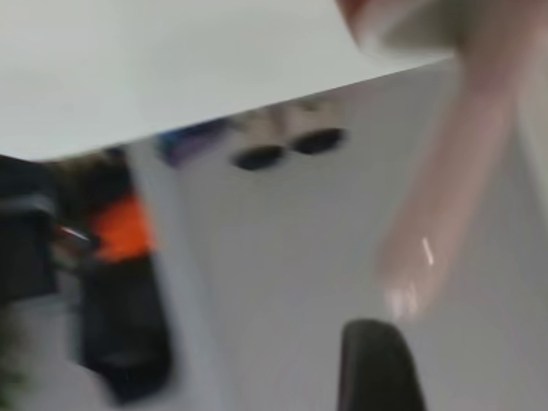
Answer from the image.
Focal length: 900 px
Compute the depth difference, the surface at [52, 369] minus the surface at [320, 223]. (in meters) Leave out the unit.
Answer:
3.08
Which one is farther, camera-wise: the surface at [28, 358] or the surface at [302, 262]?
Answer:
surface at [28, 358]
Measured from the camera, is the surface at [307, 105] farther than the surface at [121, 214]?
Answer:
no
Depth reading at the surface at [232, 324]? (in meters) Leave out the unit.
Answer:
1.56
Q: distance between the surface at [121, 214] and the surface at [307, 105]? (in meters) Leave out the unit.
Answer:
2.21
